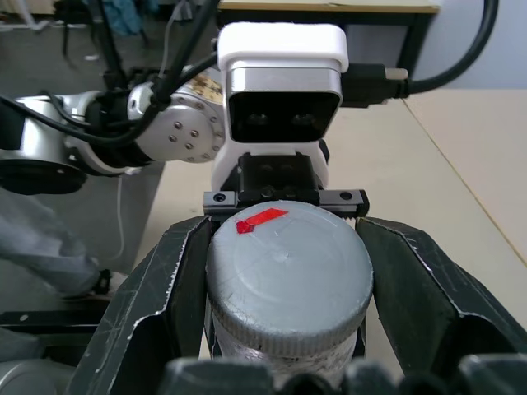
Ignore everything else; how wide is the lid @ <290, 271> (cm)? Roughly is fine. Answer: 4 cm
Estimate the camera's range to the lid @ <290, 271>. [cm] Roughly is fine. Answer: 9 cm
